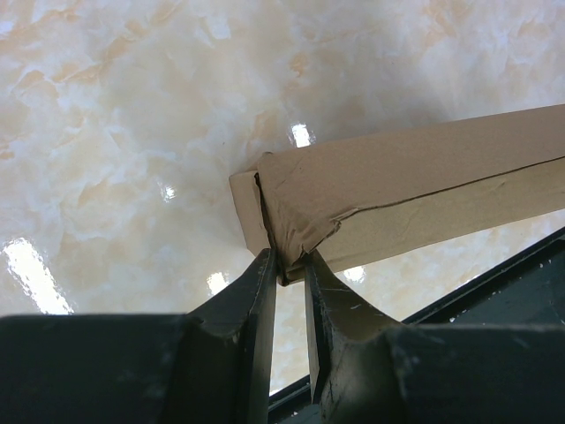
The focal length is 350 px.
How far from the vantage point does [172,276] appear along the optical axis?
22.3 cm

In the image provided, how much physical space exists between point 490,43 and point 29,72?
1.062ft

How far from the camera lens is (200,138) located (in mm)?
221

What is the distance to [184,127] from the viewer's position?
8.55 inches

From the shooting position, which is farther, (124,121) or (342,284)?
(124,121)

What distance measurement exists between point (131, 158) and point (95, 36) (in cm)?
7.3

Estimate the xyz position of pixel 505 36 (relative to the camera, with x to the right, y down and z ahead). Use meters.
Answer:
(0.177, -0.143, 0.276)

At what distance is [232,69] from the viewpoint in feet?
0.728

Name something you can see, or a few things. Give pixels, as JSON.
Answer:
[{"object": "paper box", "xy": [415, 190]}]

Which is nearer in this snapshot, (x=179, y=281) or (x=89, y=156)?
(x=89, y=156)

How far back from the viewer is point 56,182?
0.659 ft

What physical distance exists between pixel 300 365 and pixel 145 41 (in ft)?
0.792

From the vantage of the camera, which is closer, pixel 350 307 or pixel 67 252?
pixel 350 307

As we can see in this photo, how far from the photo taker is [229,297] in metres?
0.092

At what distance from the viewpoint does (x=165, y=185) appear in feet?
0.713

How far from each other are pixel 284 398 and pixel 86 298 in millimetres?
155

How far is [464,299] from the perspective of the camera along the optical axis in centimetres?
28.9

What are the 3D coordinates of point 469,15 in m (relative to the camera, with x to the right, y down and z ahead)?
(0.142, -0.153, 0.265)
